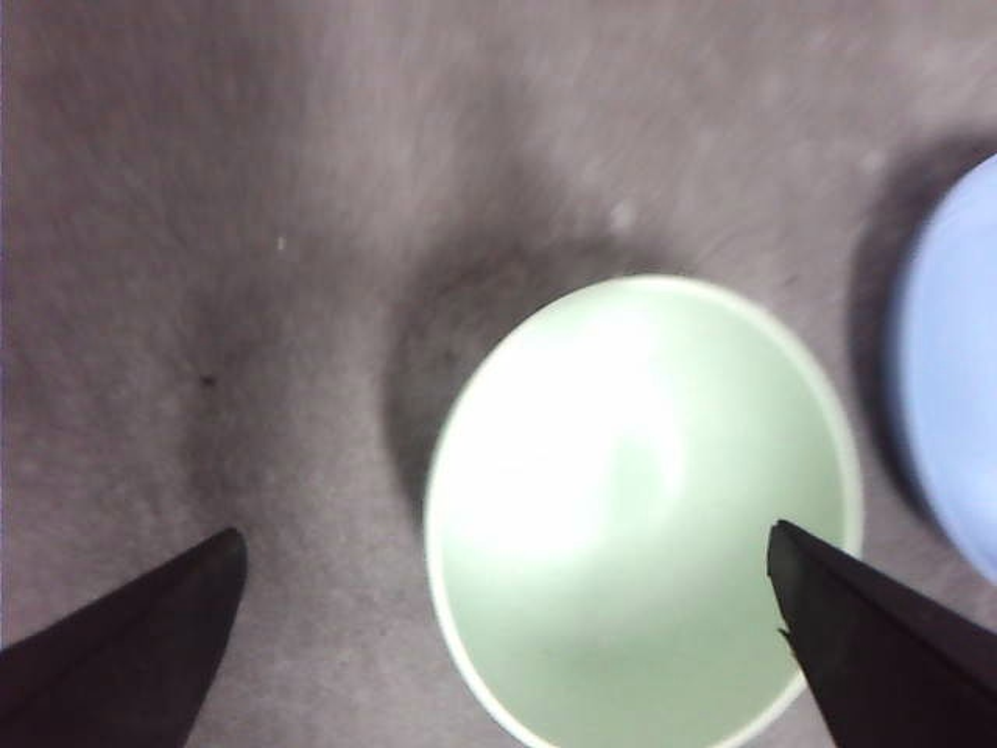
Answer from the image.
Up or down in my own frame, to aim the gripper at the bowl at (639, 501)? Go down.
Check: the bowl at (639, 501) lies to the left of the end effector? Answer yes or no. no
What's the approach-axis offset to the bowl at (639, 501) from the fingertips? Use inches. Close to 4.5 inches.
